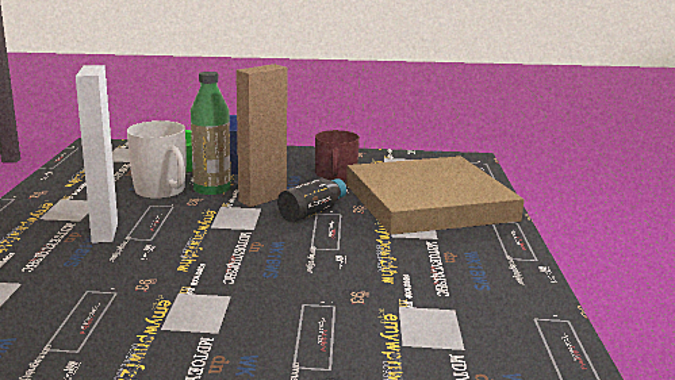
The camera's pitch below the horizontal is 22 deg.
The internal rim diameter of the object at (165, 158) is 88 millimeters.
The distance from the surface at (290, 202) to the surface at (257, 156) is 93 millimeters.
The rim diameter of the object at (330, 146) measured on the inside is 73 millimeters.
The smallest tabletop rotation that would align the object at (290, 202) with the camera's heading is 43 deg.
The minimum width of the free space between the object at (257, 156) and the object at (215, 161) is 44 millimeters.
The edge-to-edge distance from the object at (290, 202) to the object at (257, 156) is 49 millimeters.
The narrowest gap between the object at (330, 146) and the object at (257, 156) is 88 millimeters.
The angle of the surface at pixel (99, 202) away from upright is 0 deg.
